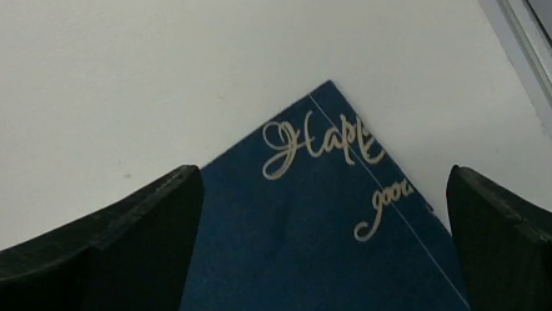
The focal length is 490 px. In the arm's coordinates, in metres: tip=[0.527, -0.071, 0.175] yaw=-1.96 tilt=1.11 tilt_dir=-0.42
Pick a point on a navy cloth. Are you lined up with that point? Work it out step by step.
Navy cloth: pixel (316, 307)
Going straight down, the gripper lands at: (312, 206)
Gap right in the image ≈ 0.003 m
Gap up in the image ≈ -0.062 m
Image right, in the arm's axes = (cos(yaw), sin(yaw)) = (cos(-1.96), sin(-1.96)) = (-0.379, -0.925)
Image up, in the arm's axes = (-sin(yaw), cos(yaw)) = (0.925, -0.379)
Move = gap right * image right + gap up * image up = 0.003 * (-0.379, -0.925) + (-0.062) * (0.925, -0.379) = (-0.058, 0.021) m
Goal = tip + move = (0.527, -0.071) + (-0.058, 0.021) = (0.469, -0.050) m
Length of the move = sqrt((-0.058)^2 + 0.021^2) = 0.062 m
Lined up (within 0.02 m)? 0.062 >= 0.02, so no
